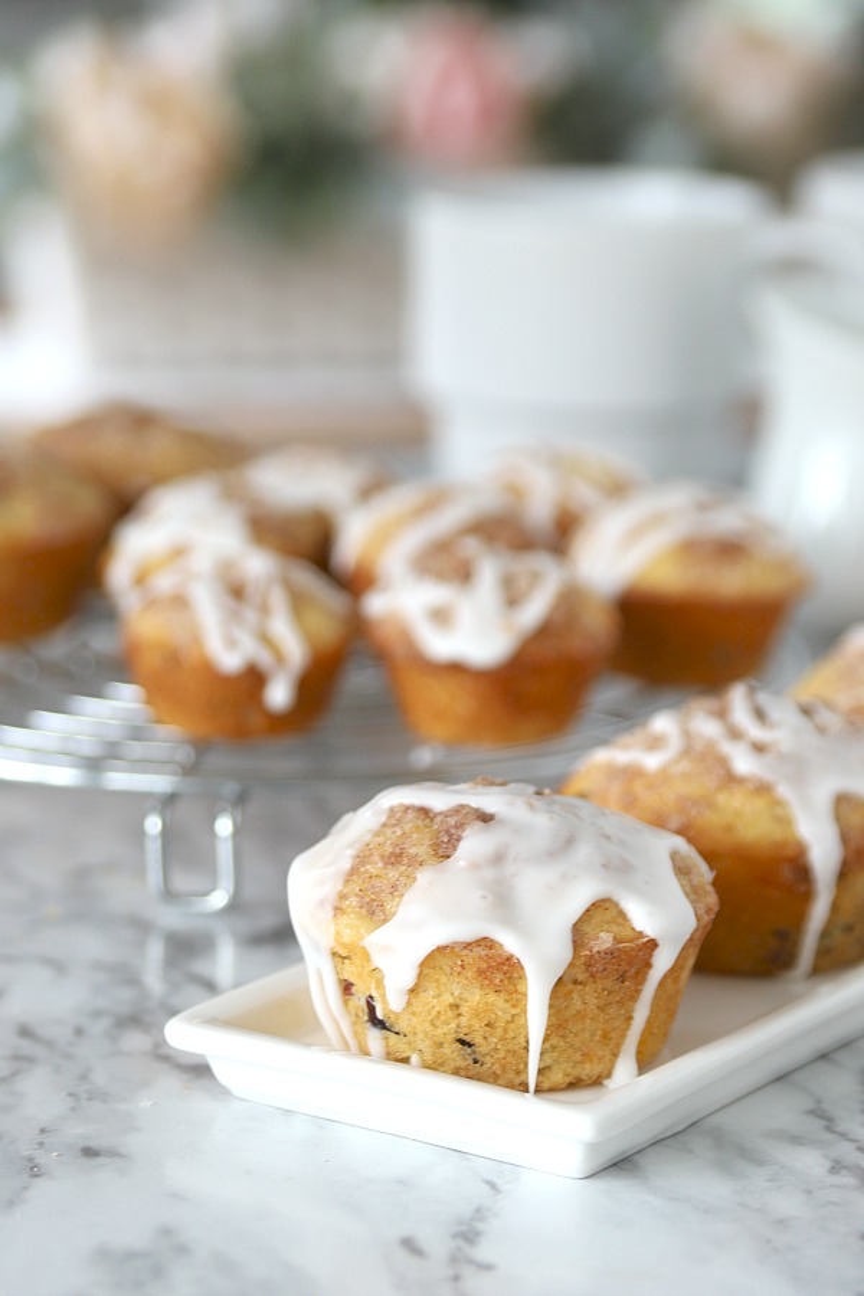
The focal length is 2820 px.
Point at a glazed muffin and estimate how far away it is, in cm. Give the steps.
Position in the image: (498, 933)
Endpoints: (291, 913), (694, 951)
Size in the image = sqrt((694 - 291)**2 + (951 - 913)**2) = 405 px
Real size ~ 6.9 cm
Depth = focal length * real size / size in the image = 2820 * 6.9 / 405 = 48.0 cm
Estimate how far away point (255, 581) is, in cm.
65.0
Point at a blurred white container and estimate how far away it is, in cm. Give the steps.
Position in the image: (582, 314)
Endpoints: (406, 314), (740, 314)
Size in the image = 740 - 406 = 334 px
Real size ~ 10.0 cm
Depth = focal length * real size / size in the image = 2820 * 10.0 / 334 = 84.4 cm
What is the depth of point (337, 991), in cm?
48.3
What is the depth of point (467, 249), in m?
0.840
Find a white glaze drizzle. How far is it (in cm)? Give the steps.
Position in the image: (498, 896)
Endpoints: (291, 907), (706, 873)
Size in the image = sqrt((706 - 291)**2 + (907 - 873)**2) = 416 px
Real size ~ 7.1 cm
Depth = focal length * real size / size in the image = 2820 * 7.1 / 416 = 48.1 cm
